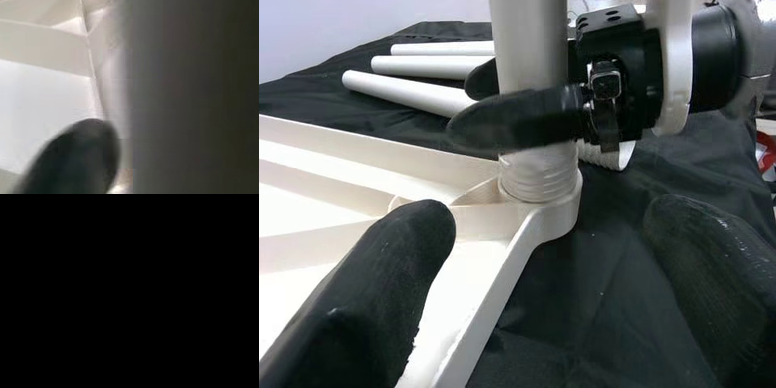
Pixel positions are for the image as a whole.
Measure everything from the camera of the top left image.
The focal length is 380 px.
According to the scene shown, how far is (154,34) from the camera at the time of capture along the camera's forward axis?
4.8 centimetres

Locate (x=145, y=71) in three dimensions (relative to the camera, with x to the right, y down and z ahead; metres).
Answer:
(0.002, -0.004, 0.055)

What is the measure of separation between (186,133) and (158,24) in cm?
1.9

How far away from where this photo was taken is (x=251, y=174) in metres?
0.06

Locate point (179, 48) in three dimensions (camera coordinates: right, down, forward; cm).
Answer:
(0.6, -0.6, 4.8)

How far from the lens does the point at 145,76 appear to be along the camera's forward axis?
55 millimetres

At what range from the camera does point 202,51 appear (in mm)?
49

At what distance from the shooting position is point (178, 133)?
0.192ft

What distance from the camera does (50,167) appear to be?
0.08 m

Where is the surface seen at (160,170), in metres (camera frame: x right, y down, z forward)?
(0.005, 0.012, 0.064)

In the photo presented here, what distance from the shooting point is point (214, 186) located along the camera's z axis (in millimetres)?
62

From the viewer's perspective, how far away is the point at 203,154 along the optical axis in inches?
2.34

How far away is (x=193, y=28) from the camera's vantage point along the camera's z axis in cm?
4.7

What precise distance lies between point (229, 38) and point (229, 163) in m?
0.02

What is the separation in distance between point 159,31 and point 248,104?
0.02m
